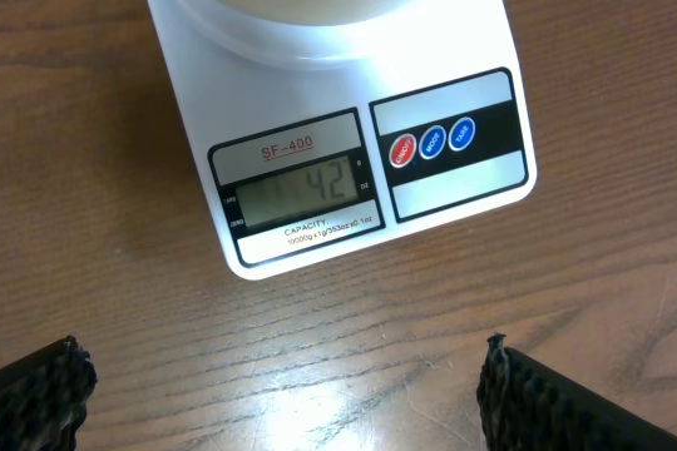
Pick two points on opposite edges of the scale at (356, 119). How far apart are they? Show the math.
Physical span: about 14.8 cm
Edges: (190, 143), (515, 53)
Span in the image = sqrt((515 - 190)^2 + (143 - 53)^2) = 337 px
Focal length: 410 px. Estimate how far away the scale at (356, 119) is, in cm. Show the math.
Distance = focal length * physical span / span in the image = 410 * 14.8 / 337 = 18.0 cm
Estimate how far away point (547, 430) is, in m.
0.073
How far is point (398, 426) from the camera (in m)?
0.201
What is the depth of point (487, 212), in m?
0.203
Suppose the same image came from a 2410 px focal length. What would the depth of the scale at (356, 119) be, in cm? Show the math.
Distance = focal length * physical span / span in the image = 2410 * 14.8 / 337 = 105.8 cm
